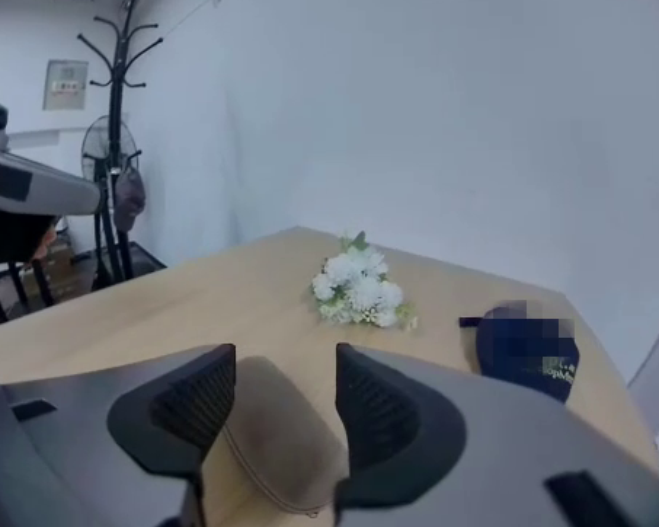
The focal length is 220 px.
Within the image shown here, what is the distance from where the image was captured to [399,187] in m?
0.77

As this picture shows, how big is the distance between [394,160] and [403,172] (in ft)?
0.17

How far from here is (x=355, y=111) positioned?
0.73 m

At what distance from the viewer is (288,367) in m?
0.30

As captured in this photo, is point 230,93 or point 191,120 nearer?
point 230,93

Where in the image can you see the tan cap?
(284, 447)

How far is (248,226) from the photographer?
1155 mm

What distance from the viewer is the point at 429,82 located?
59.9 cm

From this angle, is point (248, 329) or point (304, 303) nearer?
point (248, 329)

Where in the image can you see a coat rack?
(120, 124)

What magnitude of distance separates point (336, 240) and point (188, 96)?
1.47m

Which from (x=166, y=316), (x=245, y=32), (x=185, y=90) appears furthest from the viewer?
(x=185, y=90)

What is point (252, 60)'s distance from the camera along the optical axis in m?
0.81

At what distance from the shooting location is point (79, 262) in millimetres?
1533

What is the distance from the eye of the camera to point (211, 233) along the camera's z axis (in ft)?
4.37

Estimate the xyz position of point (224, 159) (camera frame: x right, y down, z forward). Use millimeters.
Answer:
(-594, -603, 1089)

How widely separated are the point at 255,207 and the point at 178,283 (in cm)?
75.5

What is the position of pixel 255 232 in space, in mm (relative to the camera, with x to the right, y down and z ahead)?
(-403, -168, 1149)

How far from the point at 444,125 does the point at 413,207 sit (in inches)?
11.72
